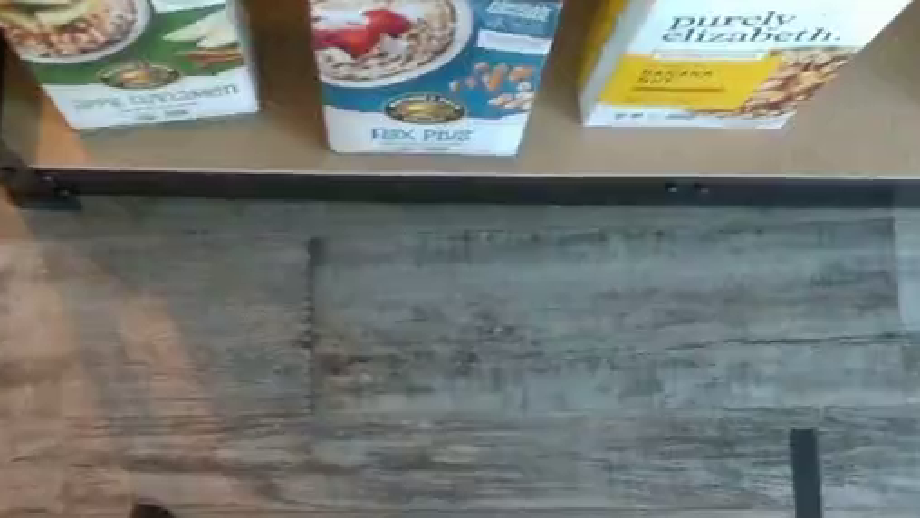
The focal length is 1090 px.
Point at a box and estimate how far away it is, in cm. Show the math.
Location: (716, 33)
Edge pixels: (589, 35), (875, 35)
Span in the image = 875 - 589 = 286 px
Real span ≈ 16.1 cm
Depth = focal length * real span / span in the image = 1090 * 16.1 / 286 = 61.4 cm
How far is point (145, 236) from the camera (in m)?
0.806
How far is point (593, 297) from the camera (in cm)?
79.1
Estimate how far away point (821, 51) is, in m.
0.596
